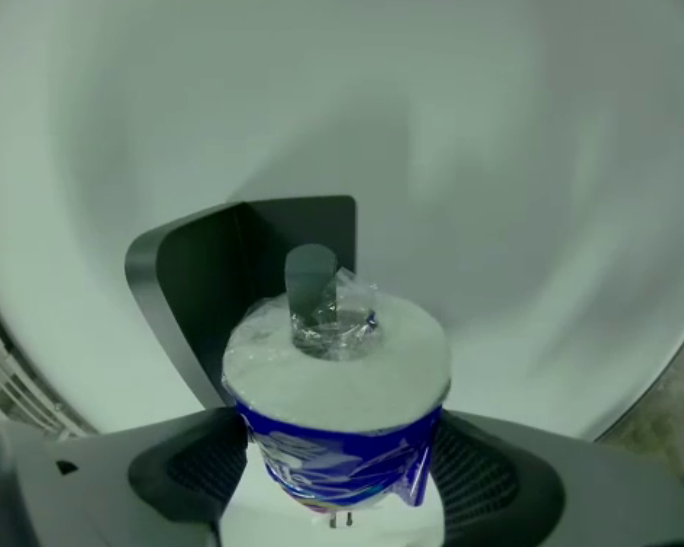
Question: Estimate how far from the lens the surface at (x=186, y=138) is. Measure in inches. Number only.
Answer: 5

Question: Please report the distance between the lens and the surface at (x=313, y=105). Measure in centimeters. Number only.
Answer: 12

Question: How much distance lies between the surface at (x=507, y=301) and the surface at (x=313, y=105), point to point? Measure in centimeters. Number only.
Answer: 22

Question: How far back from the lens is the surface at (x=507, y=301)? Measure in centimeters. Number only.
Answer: 17

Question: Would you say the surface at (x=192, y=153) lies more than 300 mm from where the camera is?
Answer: No.

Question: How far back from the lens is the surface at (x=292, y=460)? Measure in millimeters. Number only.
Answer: 55

